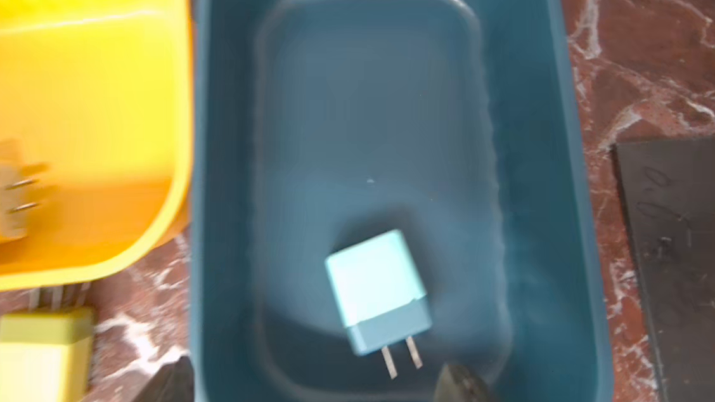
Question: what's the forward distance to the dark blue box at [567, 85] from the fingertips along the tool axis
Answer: 11.0 cm

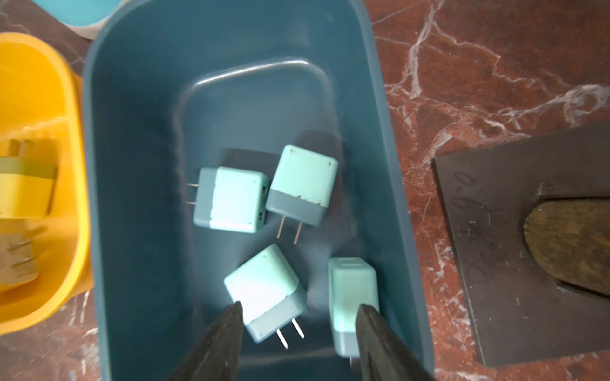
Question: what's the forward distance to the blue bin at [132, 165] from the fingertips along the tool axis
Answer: 7.0 cm

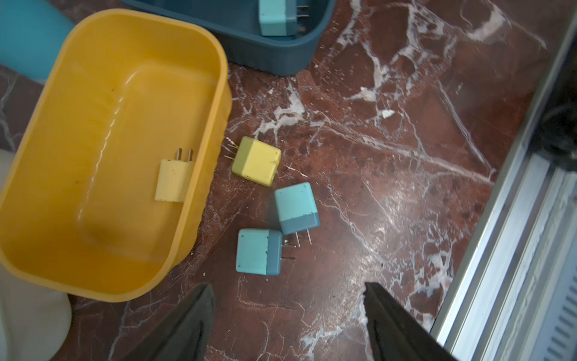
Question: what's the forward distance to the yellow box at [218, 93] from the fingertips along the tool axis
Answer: 14.0 cm

